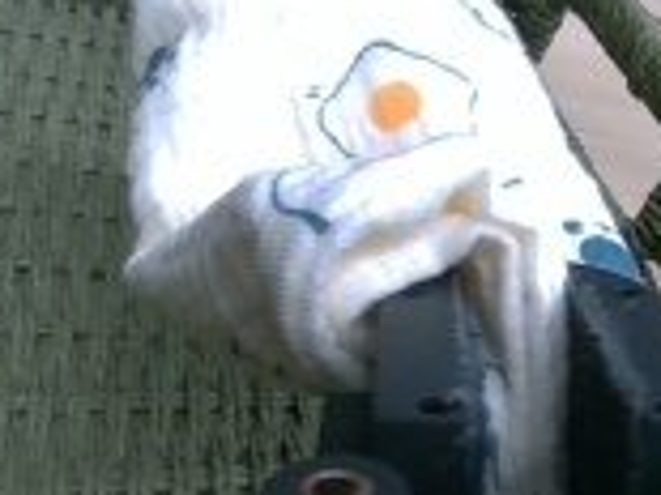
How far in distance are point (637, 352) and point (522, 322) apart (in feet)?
0.061

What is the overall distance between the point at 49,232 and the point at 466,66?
180mm

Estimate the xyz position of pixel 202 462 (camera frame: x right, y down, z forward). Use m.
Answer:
(-0.033, 0.057, 0.248)

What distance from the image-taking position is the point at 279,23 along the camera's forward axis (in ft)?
0.509

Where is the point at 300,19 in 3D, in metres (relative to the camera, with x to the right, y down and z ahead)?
(-0.004, -0.038, 0.156)

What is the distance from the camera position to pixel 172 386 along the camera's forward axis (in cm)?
26.4

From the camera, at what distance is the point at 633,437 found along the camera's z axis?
0.244ft

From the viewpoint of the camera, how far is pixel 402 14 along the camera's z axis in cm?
16.1

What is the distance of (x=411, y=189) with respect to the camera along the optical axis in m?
0.105

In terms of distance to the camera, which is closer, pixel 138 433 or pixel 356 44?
pixel 356 44

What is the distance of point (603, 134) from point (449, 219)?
1.273ft

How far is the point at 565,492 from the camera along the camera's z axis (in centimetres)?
9.4

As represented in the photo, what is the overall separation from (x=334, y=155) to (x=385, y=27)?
1.34 inches

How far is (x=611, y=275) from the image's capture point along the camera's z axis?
10.7cm

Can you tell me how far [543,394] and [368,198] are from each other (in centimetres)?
2.9

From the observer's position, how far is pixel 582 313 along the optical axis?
0.307 ft

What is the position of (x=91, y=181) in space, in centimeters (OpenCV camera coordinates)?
(-7.8, -2.2, 31.9)

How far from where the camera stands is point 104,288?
0.284 m

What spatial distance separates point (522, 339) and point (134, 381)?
0.588ft
